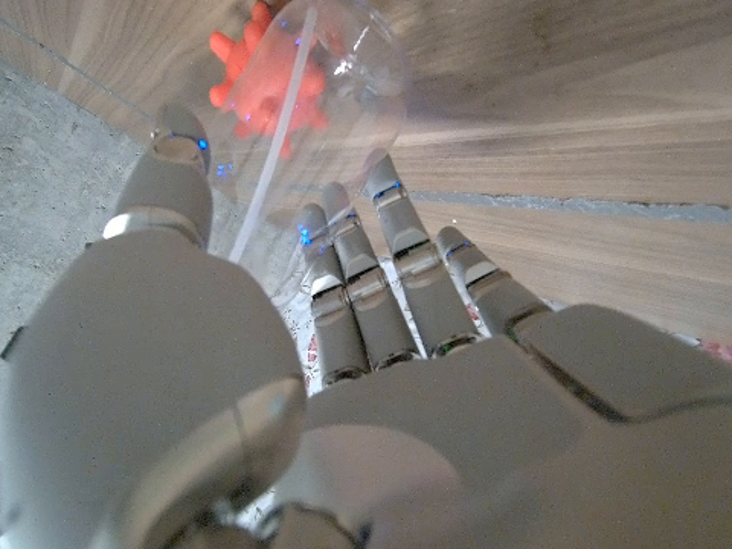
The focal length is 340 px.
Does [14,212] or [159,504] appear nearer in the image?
[159,504]

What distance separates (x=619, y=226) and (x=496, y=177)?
0.271 ft

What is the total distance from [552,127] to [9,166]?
0.746 metres

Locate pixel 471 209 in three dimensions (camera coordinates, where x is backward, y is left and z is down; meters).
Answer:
(-0.307, -0.089, -0.051)

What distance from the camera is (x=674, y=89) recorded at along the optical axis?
141mm

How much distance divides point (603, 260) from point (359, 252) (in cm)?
25.3

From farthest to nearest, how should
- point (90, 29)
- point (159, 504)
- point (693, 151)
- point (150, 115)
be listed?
point (150, 115)
point (90, 29)
point (693, 151)
point (159, 504)

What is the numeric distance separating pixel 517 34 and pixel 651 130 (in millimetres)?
72

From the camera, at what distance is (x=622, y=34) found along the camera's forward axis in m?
0.128

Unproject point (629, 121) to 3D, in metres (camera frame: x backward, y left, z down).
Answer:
(-0.161, -0.111, -0.060)

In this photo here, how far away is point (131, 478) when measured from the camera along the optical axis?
0.114 ft

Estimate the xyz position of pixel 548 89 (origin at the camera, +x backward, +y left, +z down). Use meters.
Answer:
(-0.161, -0.078, -0.074)

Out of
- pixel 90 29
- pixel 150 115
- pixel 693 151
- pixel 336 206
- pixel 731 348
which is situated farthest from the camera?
pixel 150 115

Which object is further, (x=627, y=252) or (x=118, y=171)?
(x=118, y=171)

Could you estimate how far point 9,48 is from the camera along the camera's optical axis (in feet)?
1.301

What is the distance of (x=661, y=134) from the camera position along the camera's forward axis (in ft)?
0.533

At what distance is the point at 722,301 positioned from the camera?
28.5 cm

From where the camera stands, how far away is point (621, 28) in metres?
0.127

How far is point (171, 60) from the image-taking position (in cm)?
26.4

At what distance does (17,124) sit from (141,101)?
12.26 inches

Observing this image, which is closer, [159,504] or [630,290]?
[159,504]

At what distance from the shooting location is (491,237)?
0.351 metres

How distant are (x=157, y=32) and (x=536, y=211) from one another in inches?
11.85
